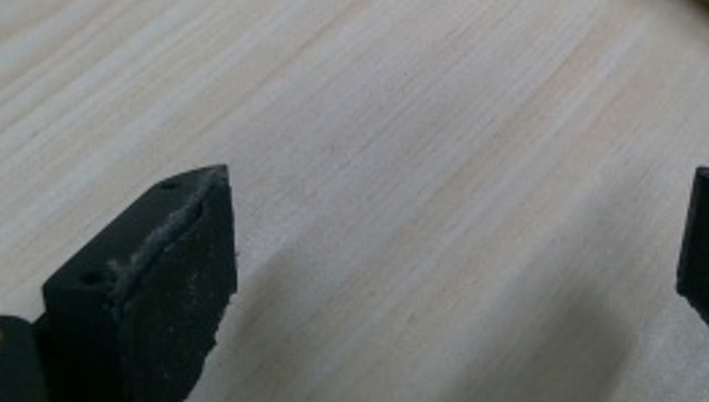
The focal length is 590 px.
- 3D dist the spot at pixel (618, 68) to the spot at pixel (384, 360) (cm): 8.5
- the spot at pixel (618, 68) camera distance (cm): 13.1
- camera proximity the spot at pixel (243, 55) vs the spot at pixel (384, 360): spot at pixel (384, 360)
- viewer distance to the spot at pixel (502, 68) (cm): 13.2
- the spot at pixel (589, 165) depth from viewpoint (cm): 12.4
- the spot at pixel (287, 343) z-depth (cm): 11.4
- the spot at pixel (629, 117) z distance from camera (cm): 12.7
